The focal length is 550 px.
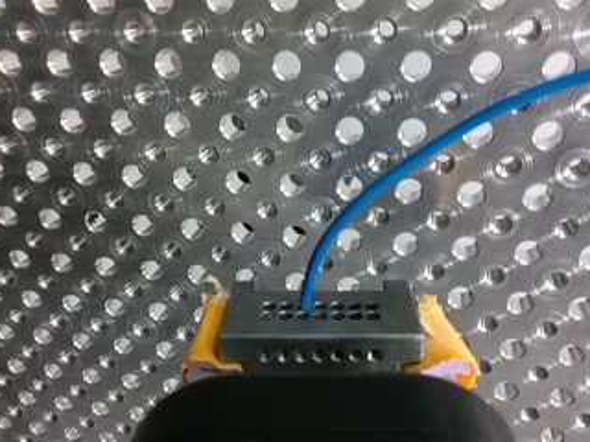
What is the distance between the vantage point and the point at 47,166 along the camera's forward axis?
8.45 inches

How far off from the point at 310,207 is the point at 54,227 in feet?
0.35

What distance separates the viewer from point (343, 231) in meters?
0.20

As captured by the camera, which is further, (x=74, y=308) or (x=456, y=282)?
(x=74, y=308)

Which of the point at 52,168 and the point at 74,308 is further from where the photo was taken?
the point at 74,308

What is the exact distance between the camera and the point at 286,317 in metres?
0.12

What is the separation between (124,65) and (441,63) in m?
0.10

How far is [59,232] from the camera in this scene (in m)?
0.23

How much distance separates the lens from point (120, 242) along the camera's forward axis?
0.22 metres

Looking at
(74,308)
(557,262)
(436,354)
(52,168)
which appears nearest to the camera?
(436,354)

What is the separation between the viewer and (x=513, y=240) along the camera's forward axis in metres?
0.18

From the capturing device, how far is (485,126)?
6.69 inches

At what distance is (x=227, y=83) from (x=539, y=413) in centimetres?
16.9

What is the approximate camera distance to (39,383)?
27.3 centimetres

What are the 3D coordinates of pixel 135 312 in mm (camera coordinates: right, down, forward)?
(-67, 39, 236)

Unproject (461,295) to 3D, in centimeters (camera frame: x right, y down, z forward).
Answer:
(6.0, 2.7, 19.7)

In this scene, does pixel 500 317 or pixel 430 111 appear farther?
pixel 500 317

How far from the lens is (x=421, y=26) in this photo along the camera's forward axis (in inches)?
6.41

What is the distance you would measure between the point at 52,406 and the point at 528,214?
0.24 metres

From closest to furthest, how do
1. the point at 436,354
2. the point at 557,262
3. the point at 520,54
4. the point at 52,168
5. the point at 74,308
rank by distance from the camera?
1. the point at 436,354
2. the point at 520,54
3. the point at 557,262
4. the point at 52,168
5. the point at 74,308

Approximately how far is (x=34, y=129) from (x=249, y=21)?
0.307 feet

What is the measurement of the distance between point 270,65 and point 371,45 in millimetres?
33

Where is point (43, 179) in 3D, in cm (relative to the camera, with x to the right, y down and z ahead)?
(-9.7, -1.6, 21.8)
